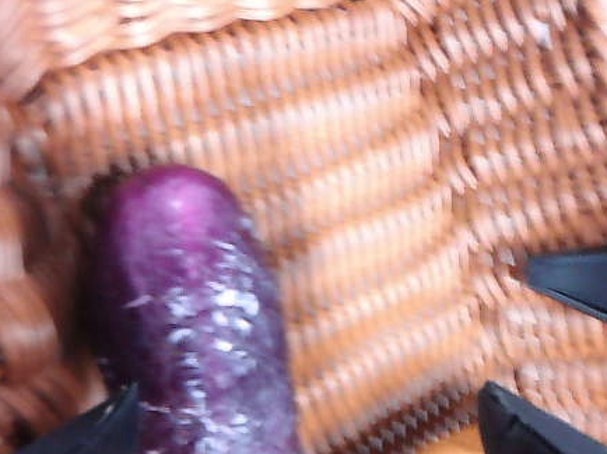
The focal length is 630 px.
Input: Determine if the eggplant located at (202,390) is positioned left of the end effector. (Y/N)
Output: Y
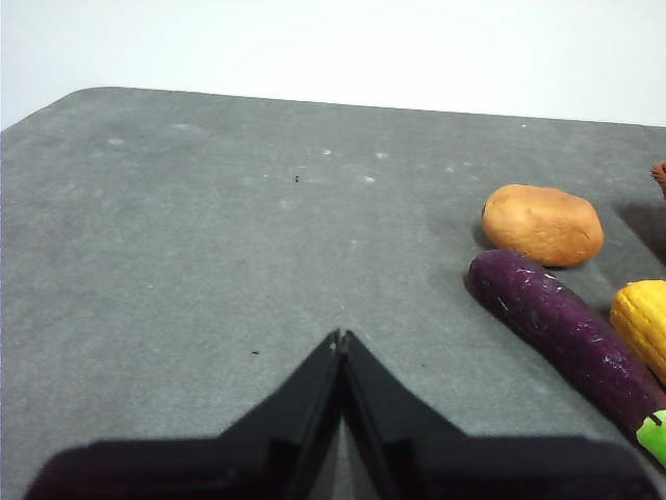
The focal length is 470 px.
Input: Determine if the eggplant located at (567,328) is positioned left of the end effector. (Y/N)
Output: N
